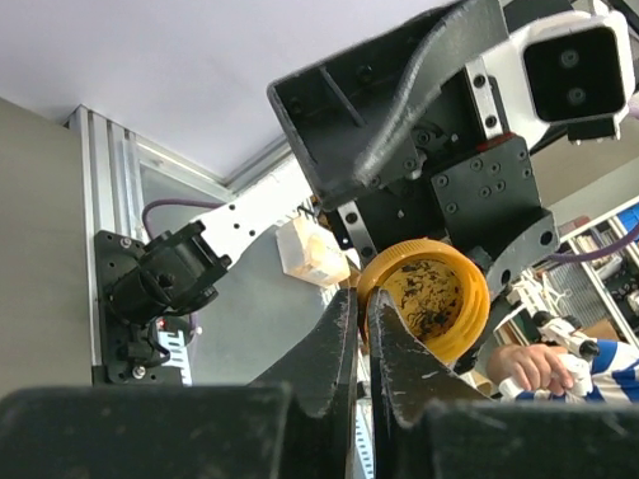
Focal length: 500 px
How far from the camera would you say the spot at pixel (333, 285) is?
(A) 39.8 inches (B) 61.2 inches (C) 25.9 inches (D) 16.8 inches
(A)
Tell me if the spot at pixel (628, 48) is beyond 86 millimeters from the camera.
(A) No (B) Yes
(B)
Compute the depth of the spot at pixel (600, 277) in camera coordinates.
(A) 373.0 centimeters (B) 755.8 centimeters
(A)
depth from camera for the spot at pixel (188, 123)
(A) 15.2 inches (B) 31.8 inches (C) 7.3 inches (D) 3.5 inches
(B)
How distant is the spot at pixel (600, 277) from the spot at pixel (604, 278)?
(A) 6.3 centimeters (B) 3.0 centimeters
(B)
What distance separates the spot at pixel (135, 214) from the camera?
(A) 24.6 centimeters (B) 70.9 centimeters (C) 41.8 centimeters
(B)
